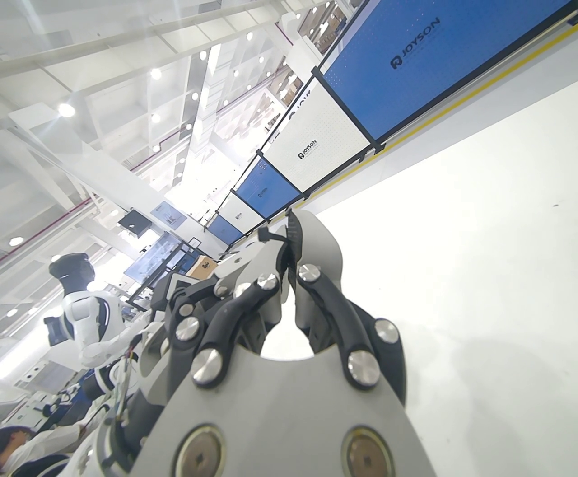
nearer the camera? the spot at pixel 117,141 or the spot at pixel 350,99 The spot at pixel 350,99.
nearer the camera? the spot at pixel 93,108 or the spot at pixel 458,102 The spot at pixel 458,102.
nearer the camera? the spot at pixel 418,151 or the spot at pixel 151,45 The spot at pixel 418,151.
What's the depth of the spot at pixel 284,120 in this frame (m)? About 2.50 metres.
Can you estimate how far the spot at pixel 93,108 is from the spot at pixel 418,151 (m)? About 7.44 metres.
